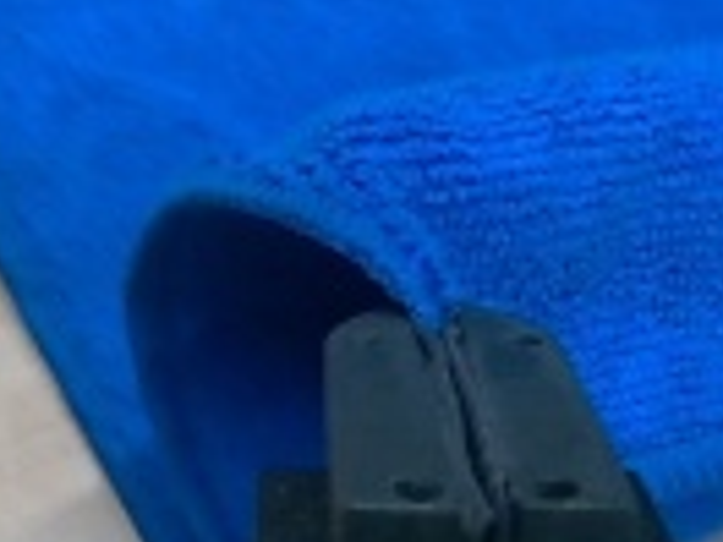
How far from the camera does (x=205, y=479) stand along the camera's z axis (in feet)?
0.471

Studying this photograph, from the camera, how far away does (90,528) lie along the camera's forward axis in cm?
15.2

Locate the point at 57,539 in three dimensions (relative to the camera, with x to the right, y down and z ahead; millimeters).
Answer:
(-39, 35, 150)

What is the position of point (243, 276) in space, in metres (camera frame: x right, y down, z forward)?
(-0.014, 0.001, 0.136)

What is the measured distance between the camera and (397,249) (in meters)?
0.116

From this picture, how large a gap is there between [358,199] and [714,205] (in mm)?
44

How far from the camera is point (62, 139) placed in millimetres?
188

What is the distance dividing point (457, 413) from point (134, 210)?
103 mm

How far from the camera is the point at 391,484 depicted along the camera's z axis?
80 millimetres

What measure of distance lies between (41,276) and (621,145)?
0.086m

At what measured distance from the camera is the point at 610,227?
0.423ft

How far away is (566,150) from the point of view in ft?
0.425

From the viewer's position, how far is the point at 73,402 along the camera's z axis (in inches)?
6.37

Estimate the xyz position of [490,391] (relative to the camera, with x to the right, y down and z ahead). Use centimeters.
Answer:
(1.0, 0.9, 9.1)

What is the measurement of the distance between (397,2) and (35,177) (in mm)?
81

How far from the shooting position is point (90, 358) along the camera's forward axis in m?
0.165

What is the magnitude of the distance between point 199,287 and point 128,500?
3.5 centimetres

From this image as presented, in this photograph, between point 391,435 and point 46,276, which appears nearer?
point 391,435

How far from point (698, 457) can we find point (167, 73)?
11.2 centimetres
